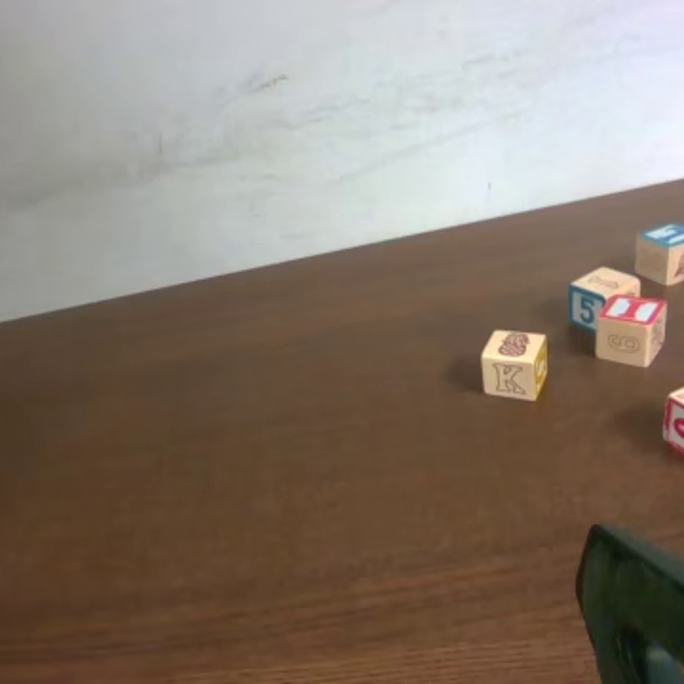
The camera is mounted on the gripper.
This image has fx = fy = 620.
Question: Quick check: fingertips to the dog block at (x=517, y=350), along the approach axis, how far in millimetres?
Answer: 250 mm or so.

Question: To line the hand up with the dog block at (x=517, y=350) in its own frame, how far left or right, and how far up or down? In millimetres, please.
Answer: It's 138 mm to the right and 89 mm down.

